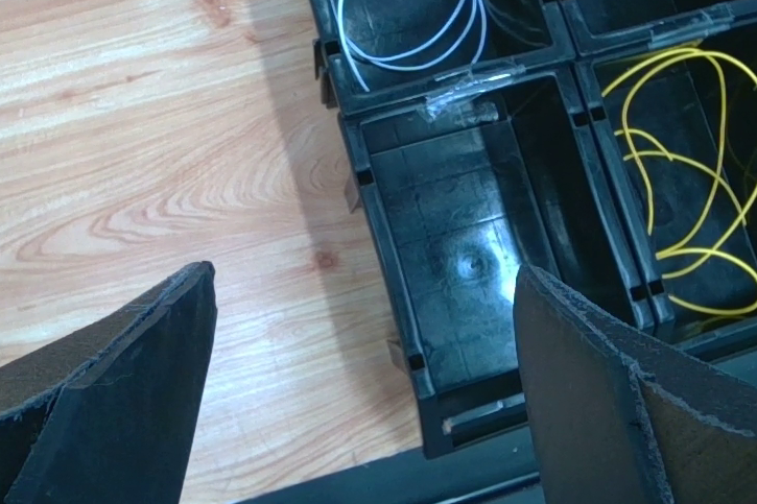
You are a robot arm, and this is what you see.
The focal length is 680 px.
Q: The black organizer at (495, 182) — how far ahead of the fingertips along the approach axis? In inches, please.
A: The black organizer at (495, 182): 7 in.
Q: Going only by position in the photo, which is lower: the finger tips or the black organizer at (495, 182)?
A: In the photo, the finger tips appear lower than the black organizer at (495, 182).
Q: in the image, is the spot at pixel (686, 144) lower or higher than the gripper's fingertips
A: The spot at pixel (686, 144) is higher in the image.
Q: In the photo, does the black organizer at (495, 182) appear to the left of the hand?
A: nope
